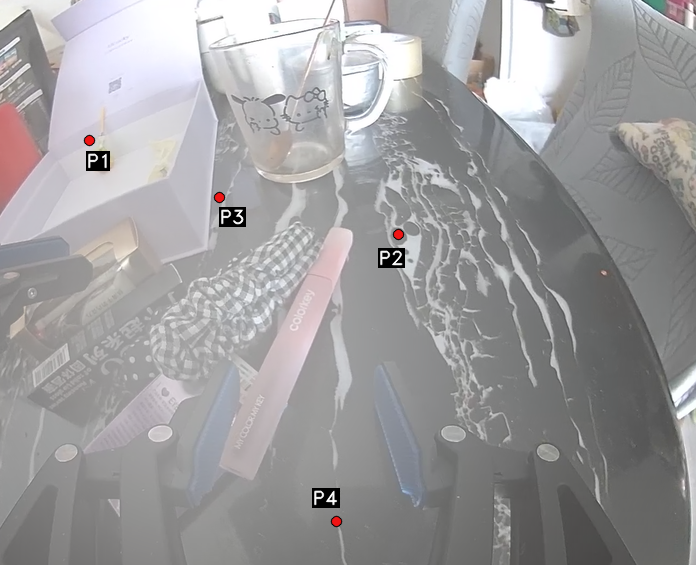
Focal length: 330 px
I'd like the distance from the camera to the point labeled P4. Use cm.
10.3

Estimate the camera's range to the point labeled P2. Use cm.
19.2

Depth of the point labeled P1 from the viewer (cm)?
28.1

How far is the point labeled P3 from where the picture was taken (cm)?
23.2

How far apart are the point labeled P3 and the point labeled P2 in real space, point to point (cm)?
13.7

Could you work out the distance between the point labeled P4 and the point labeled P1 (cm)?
43.5

